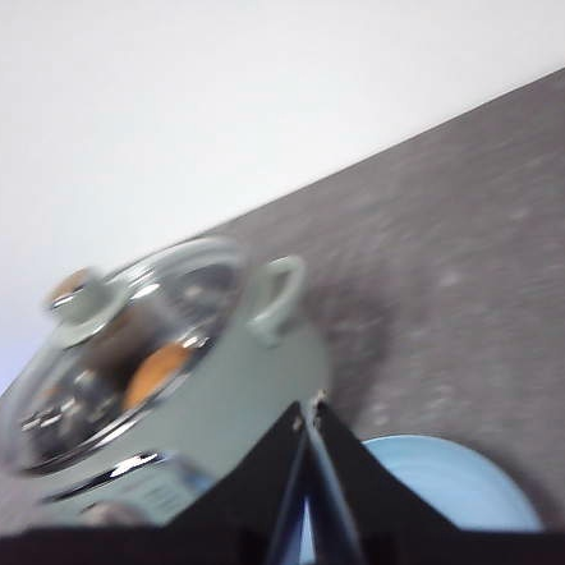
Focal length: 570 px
Is the lid @ (x=102, y=393) within a radius of 20 cm around the gripper fingertips? True or false?
False.

